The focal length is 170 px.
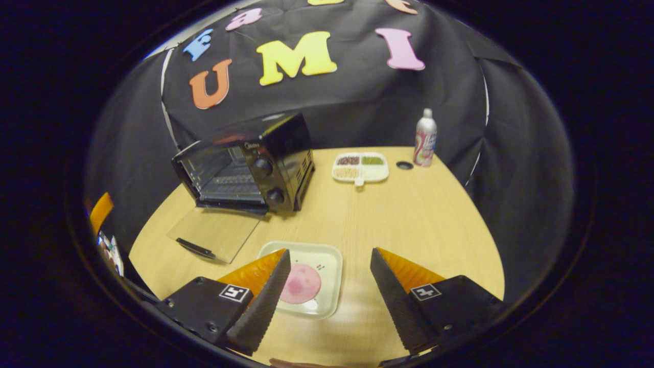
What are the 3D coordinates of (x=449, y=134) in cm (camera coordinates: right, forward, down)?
(57.3, 58.7, -28.2)

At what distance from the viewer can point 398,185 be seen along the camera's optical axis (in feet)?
1.298

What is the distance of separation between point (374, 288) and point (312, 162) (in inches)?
16.21

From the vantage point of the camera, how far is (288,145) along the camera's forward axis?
32.2cm

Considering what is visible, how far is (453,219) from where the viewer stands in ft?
0.900

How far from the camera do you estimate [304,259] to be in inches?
10.07

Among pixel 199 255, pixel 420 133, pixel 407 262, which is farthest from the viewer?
pixel 420 133

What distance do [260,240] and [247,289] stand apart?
0.263 meters

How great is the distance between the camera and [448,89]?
0.450 m

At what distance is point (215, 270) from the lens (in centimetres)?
23.6

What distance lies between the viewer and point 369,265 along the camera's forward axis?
23.3 cm

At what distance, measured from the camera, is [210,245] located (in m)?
0.290

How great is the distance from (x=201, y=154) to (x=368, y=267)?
424 mm

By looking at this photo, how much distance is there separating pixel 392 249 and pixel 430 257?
74 mm

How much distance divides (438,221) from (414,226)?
0.061 m

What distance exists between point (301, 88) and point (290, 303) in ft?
2.558

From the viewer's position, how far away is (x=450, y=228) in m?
0.258

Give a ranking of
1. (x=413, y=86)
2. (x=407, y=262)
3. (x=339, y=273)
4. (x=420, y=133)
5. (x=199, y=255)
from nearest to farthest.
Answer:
1. (x=407, y=262)
2. (x=339, y=273)
3. (x=199, y=255)
4. (x=420, y=133)
5. (x=413, y=86)

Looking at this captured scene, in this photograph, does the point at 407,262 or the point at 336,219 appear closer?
the point at 407,262

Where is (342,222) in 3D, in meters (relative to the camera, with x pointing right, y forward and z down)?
(0.028, 0.324, 0.080)

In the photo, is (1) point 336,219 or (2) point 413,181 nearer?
(1) point 336,219

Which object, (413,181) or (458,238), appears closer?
(458,238)

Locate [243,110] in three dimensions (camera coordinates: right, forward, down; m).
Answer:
(-0.412, 0.643, -0.424)
